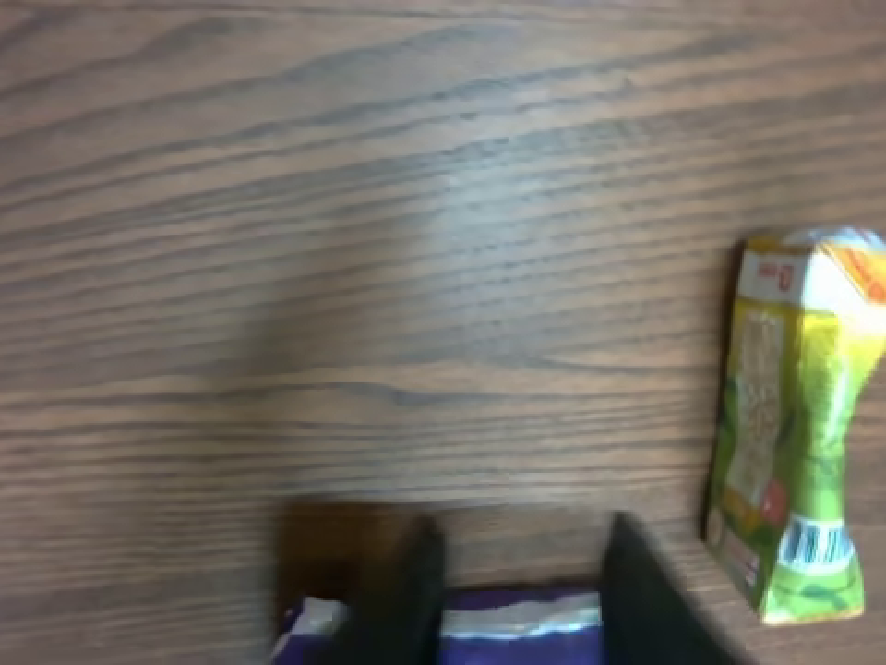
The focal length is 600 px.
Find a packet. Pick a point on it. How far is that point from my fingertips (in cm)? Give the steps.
Where the fingertips would meet: pixel (506, 547), depth ≈ 9.5 cm
Packet: pixel (827, 283), depth ≈ 18.4 cm
Forward = object depth - fingertip depth = 18.4 - 9.5 = 8.9 cm
Right of the fingertips ≈ 9.8 cm
Down from the fingertips ≈ -4.9 cm
Total distance = √(forward² + right² + down²) = √(8.9² + 9.8² + (-4.9)²) = 14.1 cm
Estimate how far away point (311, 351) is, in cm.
21.5
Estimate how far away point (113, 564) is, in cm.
21.2
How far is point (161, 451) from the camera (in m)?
0.210
